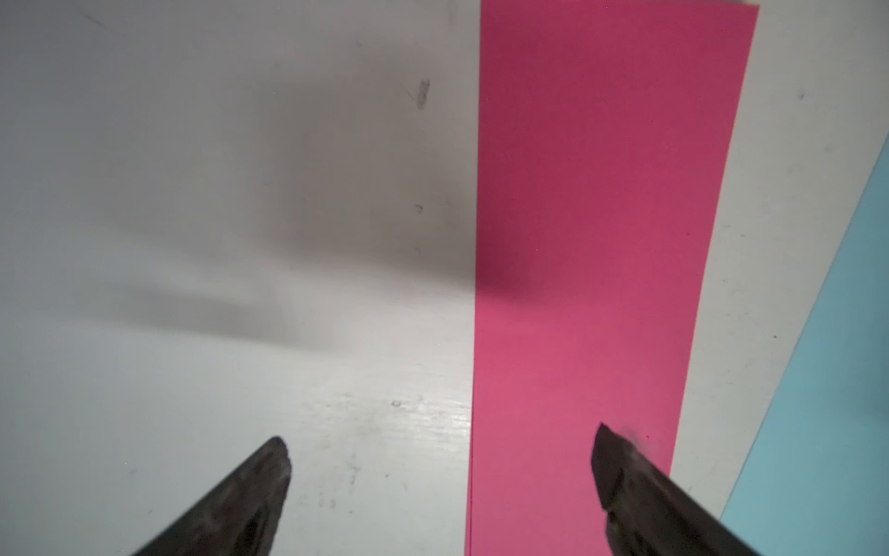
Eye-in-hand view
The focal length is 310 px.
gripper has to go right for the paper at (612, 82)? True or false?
True

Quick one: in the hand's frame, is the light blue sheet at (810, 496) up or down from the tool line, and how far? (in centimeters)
down: 10.7

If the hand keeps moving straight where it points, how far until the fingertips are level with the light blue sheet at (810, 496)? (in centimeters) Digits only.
4.6

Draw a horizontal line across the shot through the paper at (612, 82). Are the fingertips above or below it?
Below

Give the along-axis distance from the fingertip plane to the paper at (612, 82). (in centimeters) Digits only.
7.5

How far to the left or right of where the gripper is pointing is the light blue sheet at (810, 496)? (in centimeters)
right: 21.8

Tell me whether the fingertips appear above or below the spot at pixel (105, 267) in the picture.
Below

